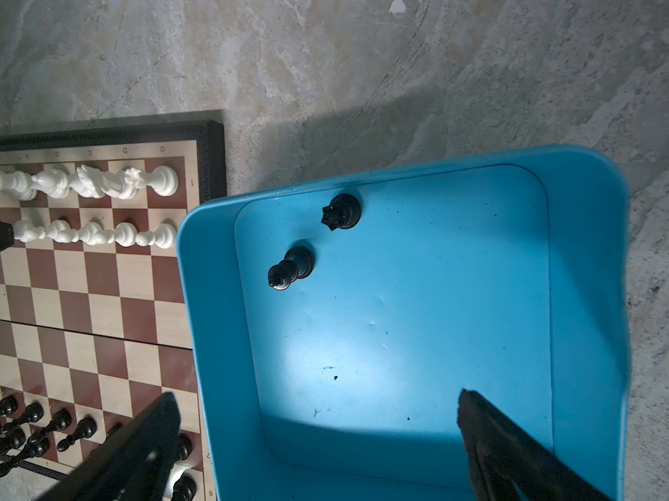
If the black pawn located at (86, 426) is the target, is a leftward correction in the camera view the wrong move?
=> no
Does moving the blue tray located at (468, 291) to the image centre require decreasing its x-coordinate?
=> yes
